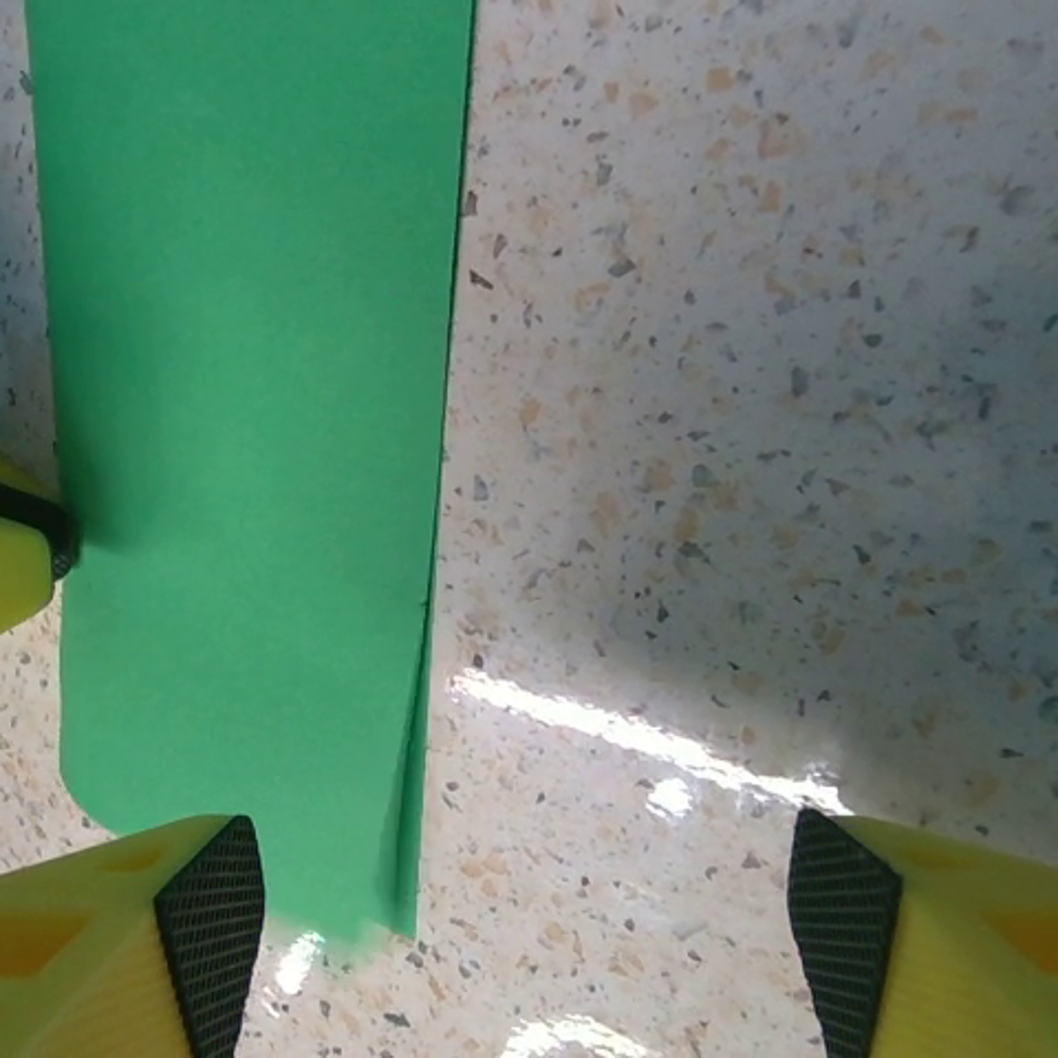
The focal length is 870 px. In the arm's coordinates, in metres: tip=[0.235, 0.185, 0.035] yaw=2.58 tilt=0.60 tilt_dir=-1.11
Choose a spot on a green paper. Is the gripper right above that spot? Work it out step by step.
Green paper: at (250, 155)
Going straight down, the gripper lands at: (635, 761)
Gap right in the picture ~ -0.065 m
Gap up in the picture ~ 0.088 m
Picture right, in the arm's axes = (cos(yaw), sin(yaw)) = (cos(2.58), sin(2.58)) = (-0.846, 0.533)
Picture up, in the arm's axes = (-sin(yaw), cos(yaw)) = (-0.533, -0.846)
Move = gap right * picture right + gap up * picture up = -0.065 * (-0.846, 0.533) + 0.088 * (-0.533, -0.846) = (0.008, -0.109) m
Target = tip + move = (0.235, 0.185) + (0.008, -0.109) = (0.243, 0.076) m
Length of the move = sqrt(0.008**2 + (-0.109)**2) = 0.109 m
Lined up (within 0.02 m)? 0.109 >= 0.02, so no
